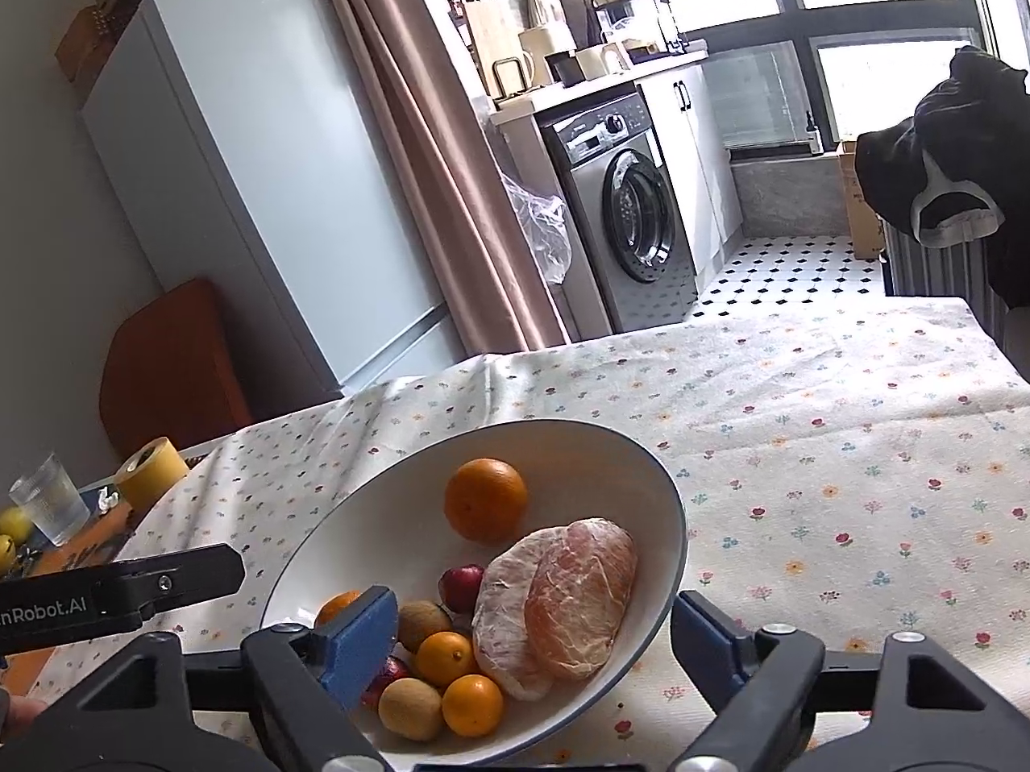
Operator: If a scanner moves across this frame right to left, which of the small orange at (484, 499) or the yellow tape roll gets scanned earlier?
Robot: The small orange.
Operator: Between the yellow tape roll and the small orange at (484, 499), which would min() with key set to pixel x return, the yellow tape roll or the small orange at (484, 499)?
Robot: The yellow tape roll.
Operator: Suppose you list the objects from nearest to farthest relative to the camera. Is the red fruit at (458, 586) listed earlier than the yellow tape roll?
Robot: Yes.
